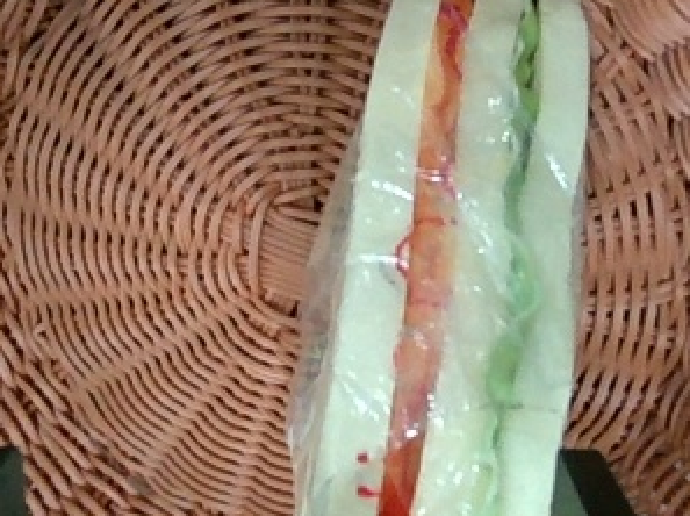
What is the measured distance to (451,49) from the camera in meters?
0.207

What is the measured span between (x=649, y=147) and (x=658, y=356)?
2.37 inches

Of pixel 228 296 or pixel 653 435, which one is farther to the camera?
pixel 228 296

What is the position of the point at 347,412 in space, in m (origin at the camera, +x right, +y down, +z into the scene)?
(0.001, 0.031, 0.185)

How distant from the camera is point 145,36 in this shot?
265 millimetres

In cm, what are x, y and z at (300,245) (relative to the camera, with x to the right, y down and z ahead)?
(-1.3, -0.4, 27.4)

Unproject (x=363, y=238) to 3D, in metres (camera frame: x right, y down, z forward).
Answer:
(0.004, -0.004, 0.190)

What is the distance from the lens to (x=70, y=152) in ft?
0.937

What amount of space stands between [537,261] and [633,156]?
0.067 metres

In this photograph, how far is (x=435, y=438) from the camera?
0.182 m

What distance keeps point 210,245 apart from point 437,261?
113mm

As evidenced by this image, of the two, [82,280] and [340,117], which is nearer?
[340,117]

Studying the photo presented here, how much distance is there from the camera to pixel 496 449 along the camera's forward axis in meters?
0.185

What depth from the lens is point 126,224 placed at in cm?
28.9

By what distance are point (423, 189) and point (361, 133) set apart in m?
0.021

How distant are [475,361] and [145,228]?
0.459 feet

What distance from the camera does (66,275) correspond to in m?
0.301

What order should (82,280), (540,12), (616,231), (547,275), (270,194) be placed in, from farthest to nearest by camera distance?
1. (82,280)
2. (270,194)
3. (616,231)
4. (540,12)
5. (547,275)

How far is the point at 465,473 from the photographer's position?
18.2 centimetres

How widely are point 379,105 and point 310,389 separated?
0.217 feet

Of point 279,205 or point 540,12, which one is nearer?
point 540,12

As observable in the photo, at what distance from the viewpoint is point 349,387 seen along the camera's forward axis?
18.5 centimetres

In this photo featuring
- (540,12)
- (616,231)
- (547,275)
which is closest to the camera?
(547,275)
